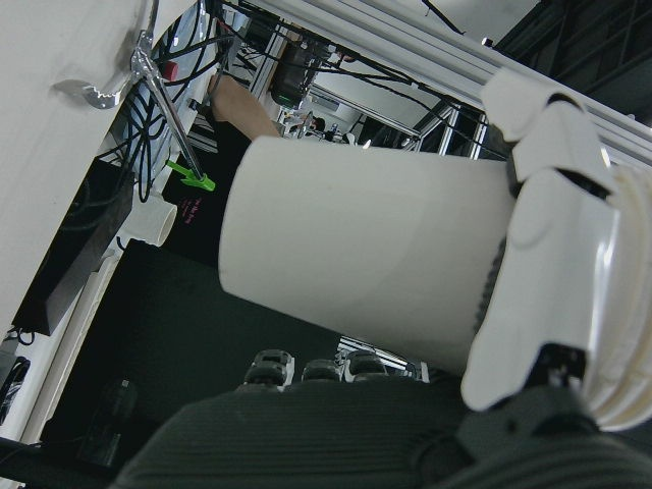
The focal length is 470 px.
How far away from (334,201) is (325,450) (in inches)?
2.29

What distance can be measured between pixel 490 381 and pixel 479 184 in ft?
0.155

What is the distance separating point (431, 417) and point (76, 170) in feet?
1.467

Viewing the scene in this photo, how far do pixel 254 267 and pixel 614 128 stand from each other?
0.608 meters

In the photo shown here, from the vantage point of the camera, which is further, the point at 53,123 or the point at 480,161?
the point at 53,123

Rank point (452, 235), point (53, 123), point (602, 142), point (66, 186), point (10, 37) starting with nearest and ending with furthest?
1. point (452, 235)
2. point (10, 37)
3. point (53, 123)
4. point (66, 186)
5. point (602, 142)

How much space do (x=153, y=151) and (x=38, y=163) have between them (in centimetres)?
46.5

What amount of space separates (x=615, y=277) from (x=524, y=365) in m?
0.029

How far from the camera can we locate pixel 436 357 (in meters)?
0.120

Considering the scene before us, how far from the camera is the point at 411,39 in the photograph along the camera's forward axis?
0.536 metres

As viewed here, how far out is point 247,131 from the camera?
1212 millimetres

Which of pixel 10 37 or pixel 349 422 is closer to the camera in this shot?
pixel 349 422

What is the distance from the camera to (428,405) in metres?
0.090

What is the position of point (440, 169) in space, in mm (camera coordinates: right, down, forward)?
(27, -19, 114)

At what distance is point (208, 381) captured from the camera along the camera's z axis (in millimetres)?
614

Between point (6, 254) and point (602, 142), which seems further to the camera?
point (602, 142)

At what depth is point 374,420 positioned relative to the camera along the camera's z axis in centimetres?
8.6

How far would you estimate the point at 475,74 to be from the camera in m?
0.550

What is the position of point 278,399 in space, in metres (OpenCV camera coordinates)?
(-0.010, 0.030, 0.092)

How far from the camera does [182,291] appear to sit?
627mm

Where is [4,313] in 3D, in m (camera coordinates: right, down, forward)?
(-0.283, 0.057, 0.412)

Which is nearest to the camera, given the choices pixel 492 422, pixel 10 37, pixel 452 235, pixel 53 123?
pixel 492 422

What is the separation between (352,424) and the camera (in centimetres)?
8.6
